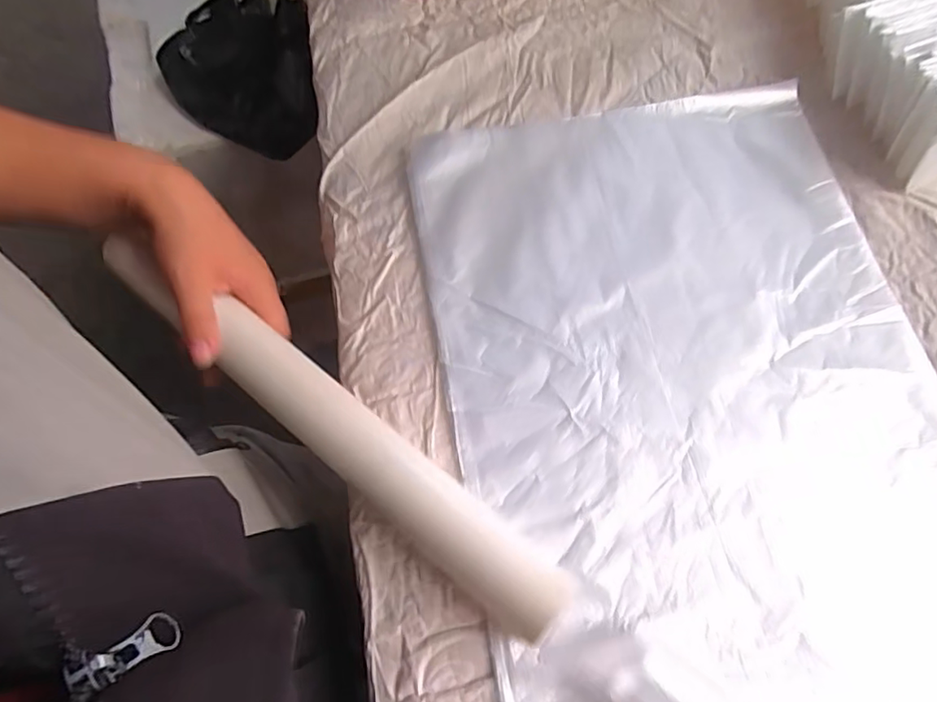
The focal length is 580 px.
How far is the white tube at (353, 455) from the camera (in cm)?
34.3
